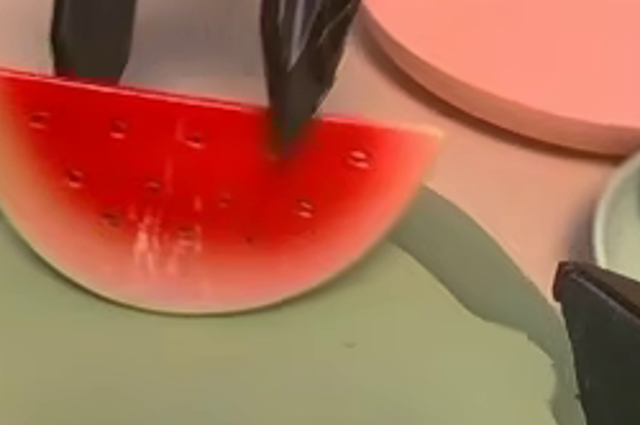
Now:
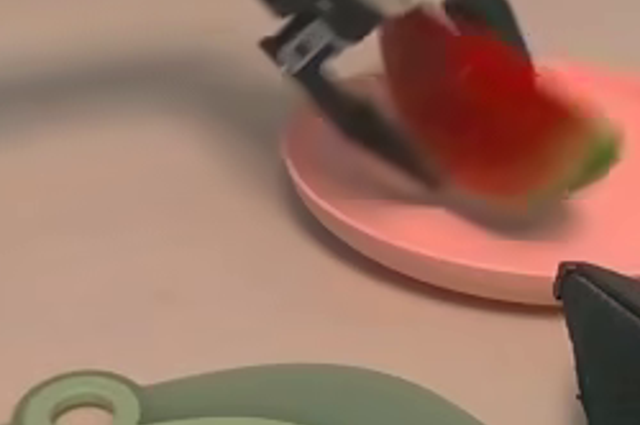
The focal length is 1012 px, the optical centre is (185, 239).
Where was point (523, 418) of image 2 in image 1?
[521, 236]
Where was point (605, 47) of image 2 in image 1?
out of view
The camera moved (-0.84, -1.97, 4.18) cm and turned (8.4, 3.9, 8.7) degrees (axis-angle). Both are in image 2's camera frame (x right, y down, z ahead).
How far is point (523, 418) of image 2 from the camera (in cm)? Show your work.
Same point in image 1: (521, 236)
Lens distortion: small
Without the rotation = (521, 236) rotated by (-8.4, -3.9, -8.7) degrees = (455, 338)
Shift in y = 338 - 418 = -80 px
Pixels from centre = 338 - 239 = 99 px
Depth = (focal length * move down - pixels from centre * move ahead) / shift = (1012 * (-1.97) - 99 * 4.18) / (-80) = (-1993.64 - 413.82) / (-80) = -2407.46 / (-80) = 30.1 cm
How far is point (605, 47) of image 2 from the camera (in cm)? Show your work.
Same point in image 1: out of view, so can't triangulate
Depth: about 53.3 cm
